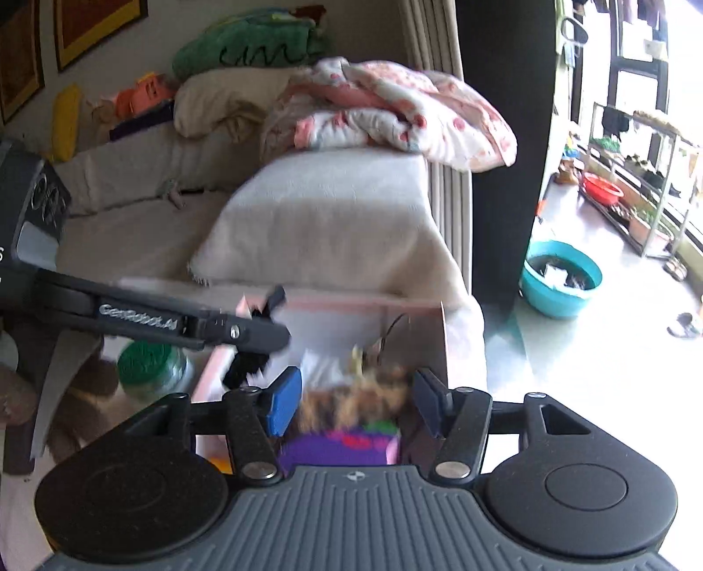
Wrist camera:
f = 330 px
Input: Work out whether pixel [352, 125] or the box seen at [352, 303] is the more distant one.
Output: pixel [352, 125]
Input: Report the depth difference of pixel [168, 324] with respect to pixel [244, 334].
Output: -1.8 inches
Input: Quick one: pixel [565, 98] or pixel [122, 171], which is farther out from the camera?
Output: pixel [565, 98]
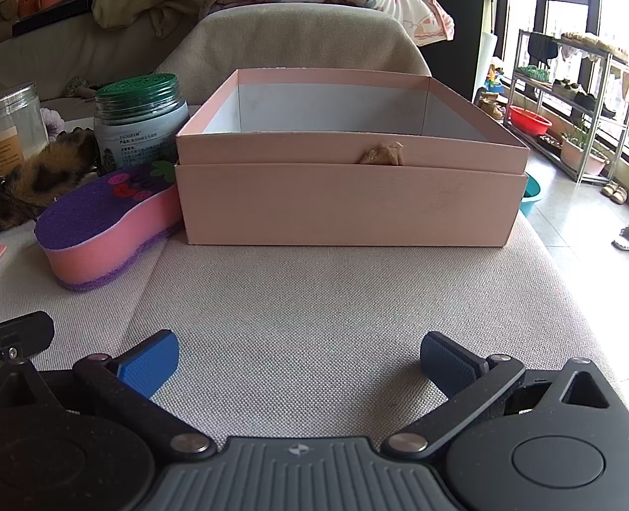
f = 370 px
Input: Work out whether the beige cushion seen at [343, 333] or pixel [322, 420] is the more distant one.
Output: the beige cushion seen at [343, 333]
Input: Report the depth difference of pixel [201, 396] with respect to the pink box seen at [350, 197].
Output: -2.4 inches
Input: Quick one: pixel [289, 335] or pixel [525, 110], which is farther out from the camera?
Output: pixel [525, 110]
